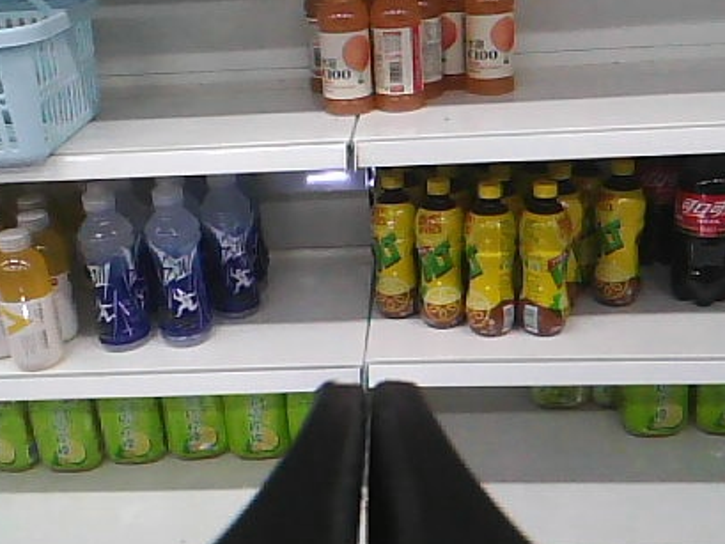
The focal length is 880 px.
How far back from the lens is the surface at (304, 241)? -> About 1.441m from the camera.
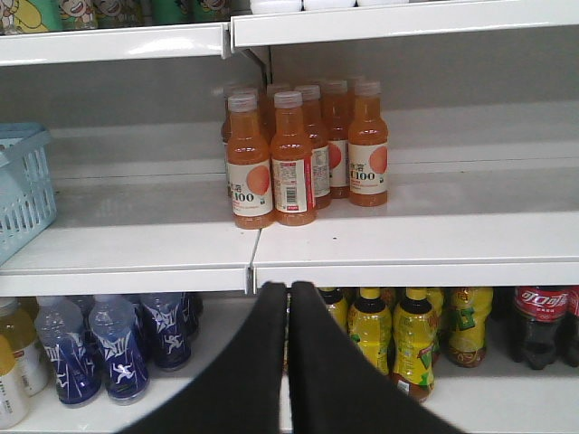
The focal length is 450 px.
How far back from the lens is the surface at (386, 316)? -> About 0.683m from the camera.
